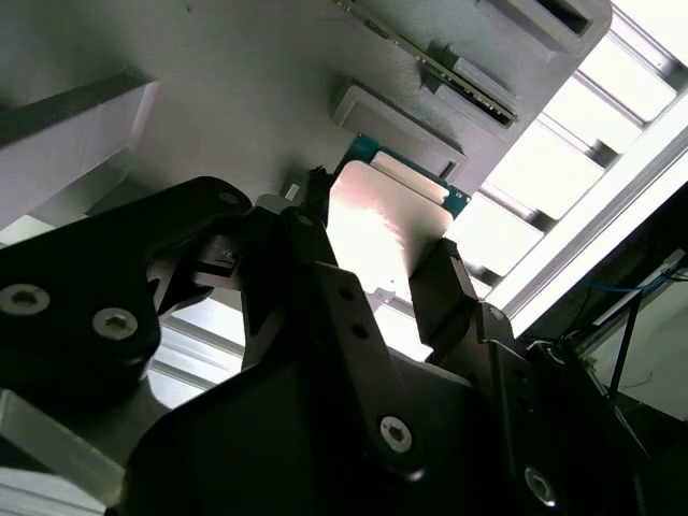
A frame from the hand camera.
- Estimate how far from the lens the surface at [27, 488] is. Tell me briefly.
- The estimated depth of the surface at [27, 488] from the camera is 34cm.
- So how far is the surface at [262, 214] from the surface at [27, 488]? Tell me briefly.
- The surface at [262, 214] and the surface at [27, 488] sit about 38cm from each other.
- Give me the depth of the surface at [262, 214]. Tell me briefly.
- Looking through the camera, the surface at [262, 214] is about 12cm away.
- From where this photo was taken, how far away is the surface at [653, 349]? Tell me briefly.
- The surface at [653, 349] has a depth from the camera of 117cm.
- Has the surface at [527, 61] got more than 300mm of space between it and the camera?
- no
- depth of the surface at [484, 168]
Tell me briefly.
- The z-distance from the camera to the surface at [484, 168] is 19cm.
